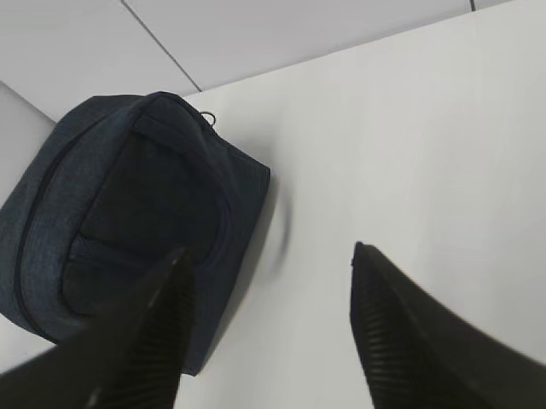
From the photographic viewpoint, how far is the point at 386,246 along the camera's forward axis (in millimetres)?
381

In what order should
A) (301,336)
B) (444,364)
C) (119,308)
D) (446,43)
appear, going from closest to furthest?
(444,364) → (119,308) → (301,336) → (446,43)

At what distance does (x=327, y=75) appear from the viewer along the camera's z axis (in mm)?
552

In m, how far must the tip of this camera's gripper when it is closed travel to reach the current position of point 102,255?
0.234

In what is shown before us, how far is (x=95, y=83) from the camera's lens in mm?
809

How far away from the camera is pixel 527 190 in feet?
1.133

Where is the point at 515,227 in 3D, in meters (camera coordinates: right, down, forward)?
(0.190, 0.030, 0.334)

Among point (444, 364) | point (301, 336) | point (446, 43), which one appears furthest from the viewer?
point (446, 43)

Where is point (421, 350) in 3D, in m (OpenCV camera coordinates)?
(0.025, 0.027, 0.072)

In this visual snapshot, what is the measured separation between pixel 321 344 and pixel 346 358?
0.026 m

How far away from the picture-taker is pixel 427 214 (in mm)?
378

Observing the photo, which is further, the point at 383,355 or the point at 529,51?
the point at 529,51

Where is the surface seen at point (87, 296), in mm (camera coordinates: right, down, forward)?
(-140, 80, 314)

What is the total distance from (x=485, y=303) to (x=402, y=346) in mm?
275

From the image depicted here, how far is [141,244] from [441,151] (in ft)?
0.945

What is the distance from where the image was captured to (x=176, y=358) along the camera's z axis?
10.2 centimetres

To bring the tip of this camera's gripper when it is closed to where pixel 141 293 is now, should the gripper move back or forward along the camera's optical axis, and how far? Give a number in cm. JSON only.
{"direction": "back", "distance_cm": 3.0}

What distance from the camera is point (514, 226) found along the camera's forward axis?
13.18 inches

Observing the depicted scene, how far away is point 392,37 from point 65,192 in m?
0.417

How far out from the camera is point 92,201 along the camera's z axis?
309 millimetres

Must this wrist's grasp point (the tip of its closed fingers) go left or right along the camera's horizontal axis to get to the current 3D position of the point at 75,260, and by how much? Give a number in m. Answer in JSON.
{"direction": "left", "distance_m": 0.142}

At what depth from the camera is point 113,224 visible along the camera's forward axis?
321mm

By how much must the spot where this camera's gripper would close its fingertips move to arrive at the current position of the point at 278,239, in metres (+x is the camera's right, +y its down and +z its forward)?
(0.005, 0.029, 0.326)

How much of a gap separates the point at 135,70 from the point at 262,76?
257mm

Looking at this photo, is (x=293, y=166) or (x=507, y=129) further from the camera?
(x=293, y=166)

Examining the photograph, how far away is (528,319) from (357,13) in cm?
39.8
